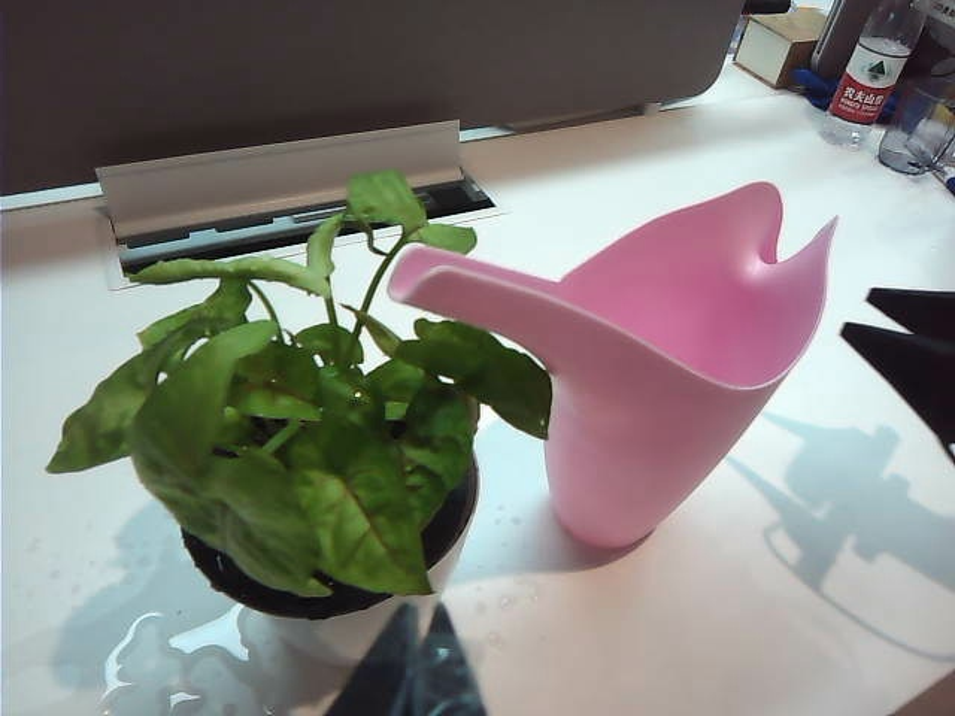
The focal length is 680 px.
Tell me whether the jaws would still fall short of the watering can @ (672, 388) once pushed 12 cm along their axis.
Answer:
Yes.
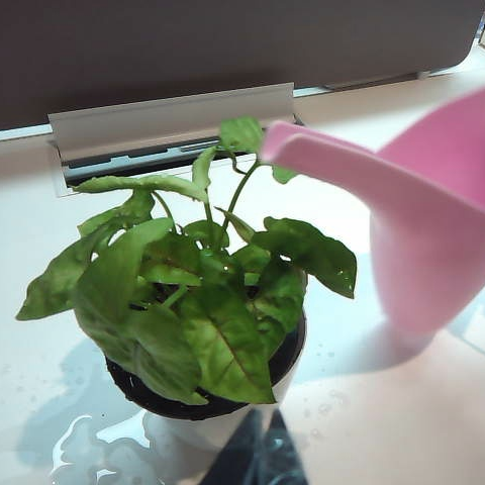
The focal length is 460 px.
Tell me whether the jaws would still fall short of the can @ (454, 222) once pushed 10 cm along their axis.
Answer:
Yes.
